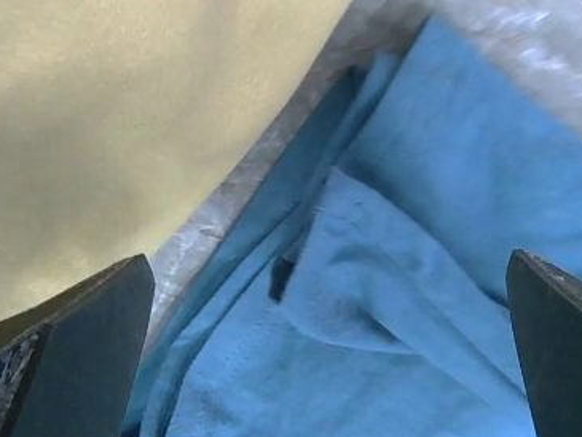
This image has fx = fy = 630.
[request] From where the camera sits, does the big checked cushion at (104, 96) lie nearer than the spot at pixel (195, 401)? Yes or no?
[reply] Yes.
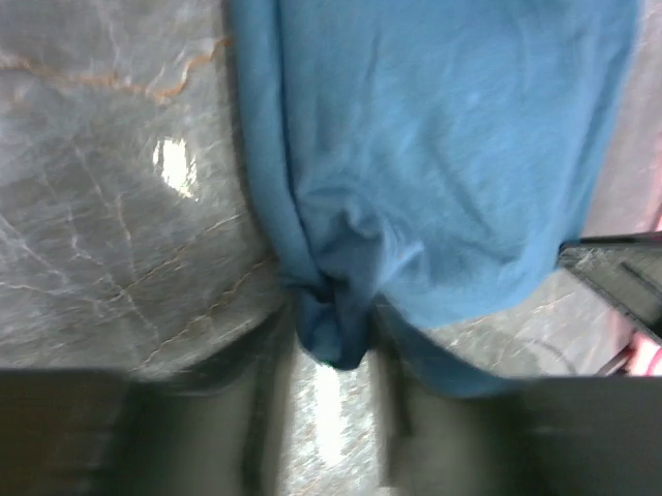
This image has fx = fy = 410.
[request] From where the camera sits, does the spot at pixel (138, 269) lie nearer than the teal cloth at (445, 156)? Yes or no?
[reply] Yes.
